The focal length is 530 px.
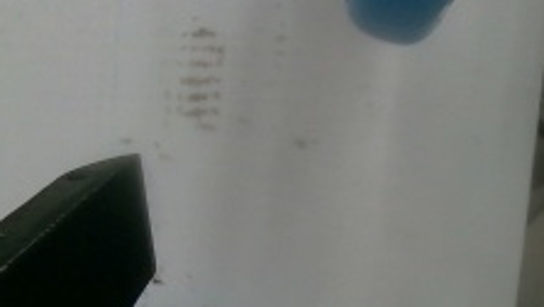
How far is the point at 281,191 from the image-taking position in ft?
1.244

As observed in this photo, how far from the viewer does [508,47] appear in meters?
0.349

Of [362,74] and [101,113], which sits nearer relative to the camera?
[362,74]

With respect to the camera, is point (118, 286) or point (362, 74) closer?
point (118, 286)

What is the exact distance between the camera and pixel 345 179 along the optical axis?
0.371 metres

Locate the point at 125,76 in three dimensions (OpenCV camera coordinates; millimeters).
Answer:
(-103, -55, 396)

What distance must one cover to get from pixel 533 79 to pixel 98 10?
31.1 centimetres

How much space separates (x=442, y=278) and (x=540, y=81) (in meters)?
0.154

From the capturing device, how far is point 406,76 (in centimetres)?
36.2

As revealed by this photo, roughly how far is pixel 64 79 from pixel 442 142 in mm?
274

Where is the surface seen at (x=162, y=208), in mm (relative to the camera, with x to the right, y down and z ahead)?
(-77, 40, 395)

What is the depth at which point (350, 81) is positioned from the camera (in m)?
0.368

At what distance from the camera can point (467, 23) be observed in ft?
1.159

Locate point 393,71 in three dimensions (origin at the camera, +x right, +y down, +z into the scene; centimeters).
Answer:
(8.6, -5.7, 36.3)

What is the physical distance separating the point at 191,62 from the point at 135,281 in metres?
0.308

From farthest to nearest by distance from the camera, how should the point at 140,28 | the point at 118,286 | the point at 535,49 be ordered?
the point at 140,28
the point at 535,49
the point at 118,286

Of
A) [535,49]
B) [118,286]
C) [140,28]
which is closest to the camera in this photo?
[118,286]

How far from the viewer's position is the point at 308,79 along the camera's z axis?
1.224 feet

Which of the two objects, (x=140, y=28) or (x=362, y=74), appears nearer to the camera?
(x=362, y=74)

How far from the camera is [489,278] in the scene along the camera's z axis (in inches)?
14.03

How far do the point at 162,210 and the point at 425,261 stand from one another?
192 mm

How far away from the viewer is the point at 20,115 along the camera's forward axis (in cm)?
41.1

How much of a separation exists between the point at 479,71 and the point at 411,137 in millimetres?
66
